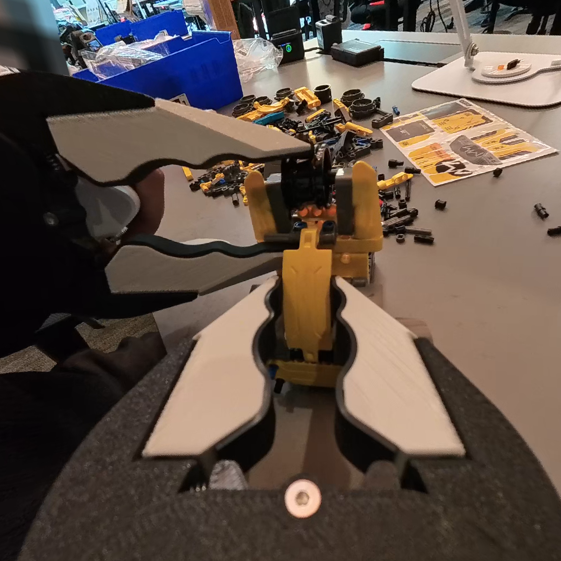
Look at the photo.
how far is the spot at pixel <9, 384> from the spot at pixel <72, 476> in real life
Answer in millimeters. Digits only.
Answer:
255
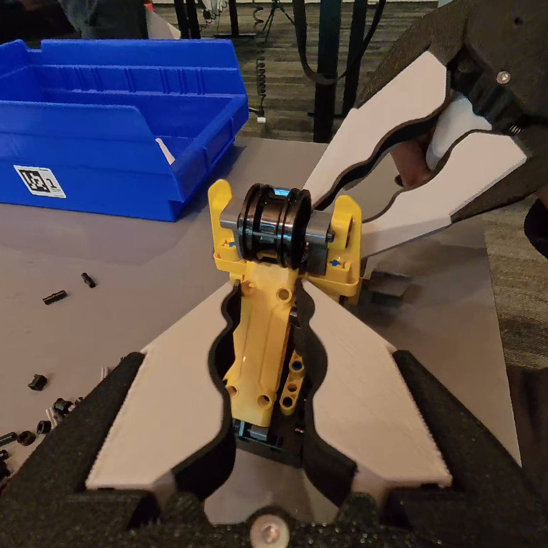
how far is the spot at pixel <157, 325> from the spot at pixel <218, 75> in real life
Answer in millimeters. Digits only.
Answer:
323
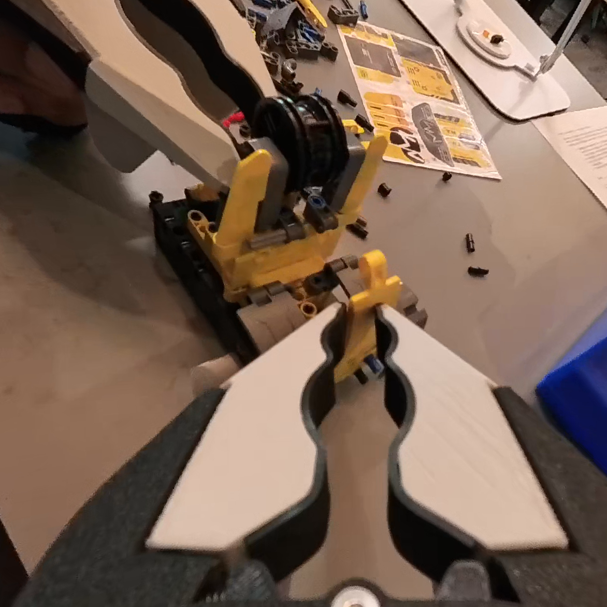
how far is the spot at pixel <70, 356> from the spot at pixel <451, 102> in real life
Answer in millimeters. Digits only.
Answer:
404
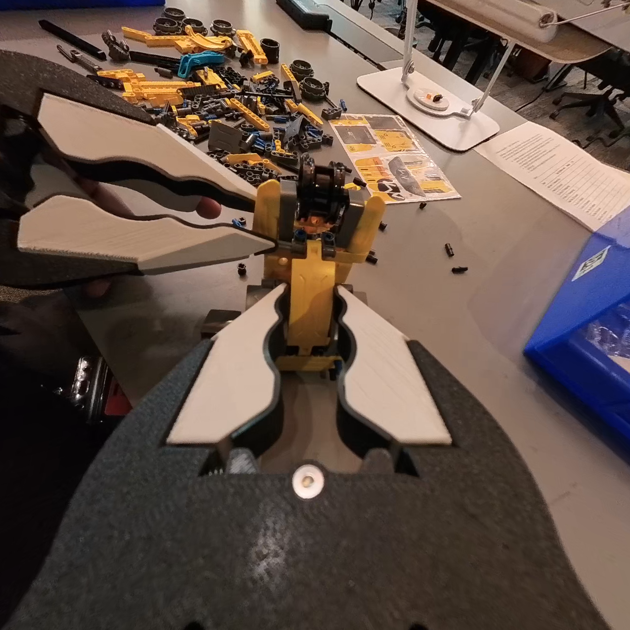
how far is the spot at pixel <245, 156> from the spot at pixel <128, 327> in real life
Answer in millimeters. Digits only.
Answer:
214
